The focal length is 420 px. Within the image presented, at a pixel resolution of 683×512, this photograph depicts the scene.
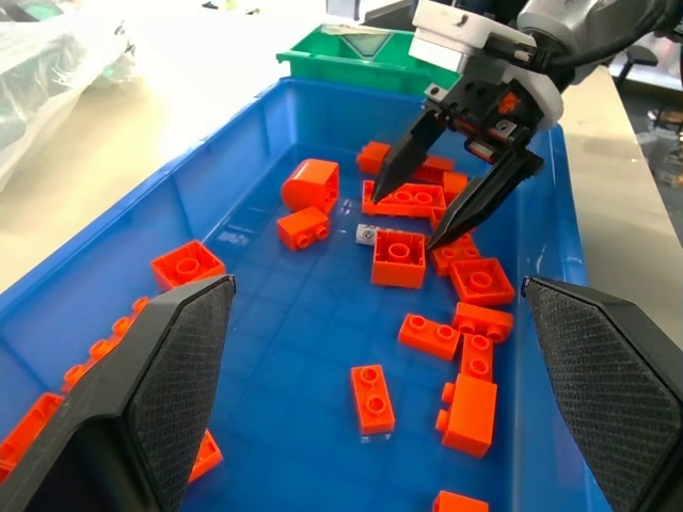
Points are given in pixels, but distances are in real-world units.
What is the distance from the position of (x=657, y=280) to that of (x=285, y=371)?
25.5cm

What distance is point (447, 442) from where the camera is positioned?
18.3 centimetres

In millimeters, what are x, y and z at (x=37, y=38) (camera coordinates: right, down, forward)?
(-268, -193, 363)

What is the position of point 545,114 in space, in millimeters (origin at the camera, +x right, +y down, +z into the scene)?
(115, -81, 236)

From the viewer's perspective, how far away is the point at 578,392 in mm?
80

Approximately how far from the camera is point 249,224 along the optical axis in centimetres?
29.4

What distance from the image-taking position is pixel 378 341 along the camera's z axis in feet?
0.741

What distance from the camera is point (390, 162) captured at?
28.1cm

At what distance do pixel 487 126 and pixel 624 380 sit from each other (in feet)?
0.663

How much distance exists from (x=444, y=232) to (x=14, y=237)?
29.1 centimetres

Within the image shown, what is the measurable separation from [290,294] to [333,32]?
325mm

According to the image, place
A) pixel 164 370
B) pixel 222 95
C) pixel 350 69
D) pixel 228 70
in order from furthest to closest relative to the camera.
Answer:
1. pixel 228 70
2. pixel 222 95
3. pixel 350 69
4. pixel 164 370

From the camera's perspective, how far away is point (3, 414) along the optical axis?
16.6 centimetres

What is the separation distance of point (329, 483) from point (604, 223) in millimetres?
287

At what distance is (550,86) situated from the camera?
0.743ft

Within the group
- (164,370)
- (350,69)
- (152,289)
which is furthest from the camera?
(350,69)

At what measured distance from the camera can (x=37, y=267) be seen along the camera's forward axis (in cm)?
17.6

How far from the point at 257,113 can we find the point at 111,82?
269 millimetres

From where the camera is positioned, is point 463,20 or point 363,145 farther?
point 363,145

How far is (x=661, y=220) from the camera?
338 mm

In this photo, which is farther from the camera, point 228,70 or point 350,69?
point 228,70

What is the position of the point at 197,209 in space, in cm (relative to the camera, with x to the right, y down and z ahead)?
(-9.2, -3.1, 26.6)
